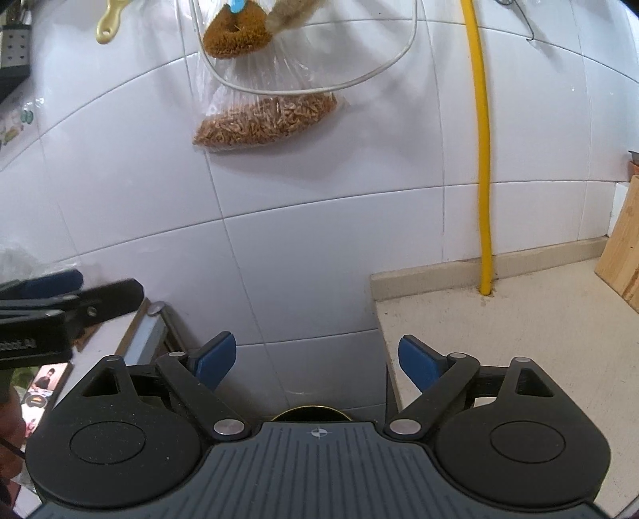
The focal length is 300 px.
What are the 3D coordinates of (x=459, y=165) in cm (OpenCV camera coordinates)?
(20.6, -16.1, 40.5)

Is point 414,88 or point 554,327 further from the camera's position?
point 414,88

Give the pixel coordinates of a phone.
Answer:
(42, 385)

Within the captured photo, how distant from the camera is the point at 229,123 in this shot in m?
0.319

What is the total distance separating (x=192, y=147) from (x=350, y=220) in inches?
10.13

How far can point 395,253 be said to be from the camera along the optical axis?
1.518ft

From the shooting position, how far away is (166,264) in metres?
0.456

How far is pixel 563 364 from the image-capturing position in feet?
0.755

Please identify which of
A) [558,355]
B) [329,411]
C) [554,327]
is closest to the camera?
[558,355]

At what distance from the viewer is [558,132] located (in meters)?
0.371

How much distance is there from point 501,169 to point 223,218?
451 mm

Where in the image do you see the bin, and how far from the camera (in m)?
(312,411), 0.605 m

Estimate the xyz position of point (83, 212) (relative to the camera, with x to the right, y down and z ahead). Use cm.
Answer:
(-43.0, -10.4, 39.4)

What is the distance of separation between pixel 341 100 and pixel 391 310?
30.9 centimetres

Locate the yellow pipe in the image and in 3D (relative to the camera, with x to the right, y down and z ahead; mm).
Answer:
(481, 160), at (228, -161, 371)

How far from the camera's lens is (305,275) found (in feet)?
1.569

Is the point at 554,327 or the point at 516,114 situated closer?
the point at 554,327

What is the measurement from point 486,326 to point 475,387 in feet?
0.911

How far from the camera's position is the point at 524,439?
0.045 metres

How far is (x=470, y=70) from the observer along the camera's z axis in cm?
33.4
